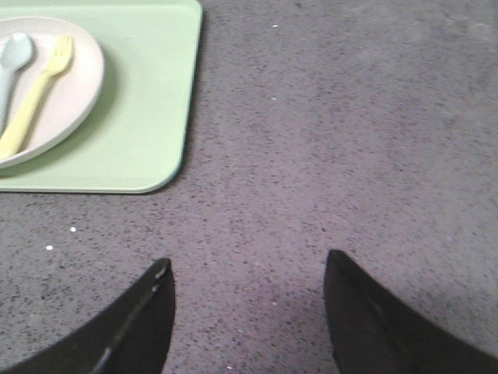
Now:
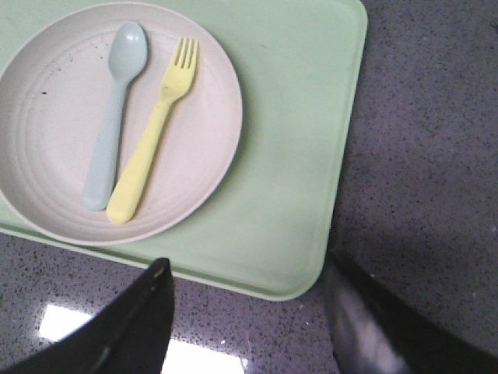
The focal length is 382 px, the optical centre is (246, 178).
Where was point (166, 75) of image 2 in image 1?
[48, 62]
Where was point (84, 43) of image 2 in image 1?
out of view
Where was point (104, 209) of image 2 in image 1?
out of view
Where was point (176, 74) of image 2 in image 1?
[55, 60]
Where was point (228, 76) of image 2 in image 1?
[95, 49]
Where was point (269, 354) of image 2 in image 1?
[143, 239]
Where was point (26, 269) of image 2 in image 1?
out of view
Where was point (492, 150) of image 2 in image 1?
[306, 73]
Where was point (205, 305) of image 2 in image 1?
[84, 214]
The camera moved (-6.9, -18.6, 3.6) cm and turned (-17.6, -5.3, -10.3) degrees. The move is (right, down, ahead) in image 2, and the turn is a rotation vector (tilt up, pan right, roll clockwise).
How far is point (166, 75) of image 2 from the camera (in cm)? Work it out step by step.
In image 1: (48, 62)
Lens distortion: small
Corrected for the turn = (48, 62) rotated by (17.6, 5.3, 10.3) degrees = (99, -112)
Disparity in y = -112 - 75 = -187 px
Pixels from centre = -112 - 178 = -290 px
Depth = (focal length * move down - pixels from centre * move ahead) / disparity = (382 * (-18.6) - (-290) * 3.6) / (-187) = (-7105.2 - (-1044)) / (-187) = -6061.2 / (-187) = 32.4 cm
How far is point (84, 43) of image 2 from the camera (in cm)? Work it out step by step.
In image 1: out of view, so can't triangulate
Depth by eye: about 33.4 cm
